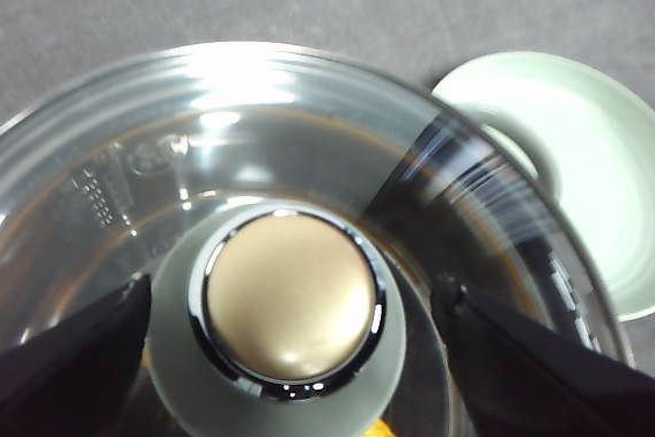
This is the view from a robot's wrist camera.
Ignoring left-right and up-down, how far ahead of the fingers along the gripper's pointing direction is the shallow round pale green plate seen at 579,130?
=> 27.8 cm
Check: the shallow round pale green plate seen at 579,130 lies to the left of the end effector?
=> No
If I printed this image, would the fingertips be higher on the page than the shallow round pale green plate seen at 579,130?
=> No
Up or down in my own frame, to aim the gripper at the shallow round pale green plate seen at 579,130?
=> Down
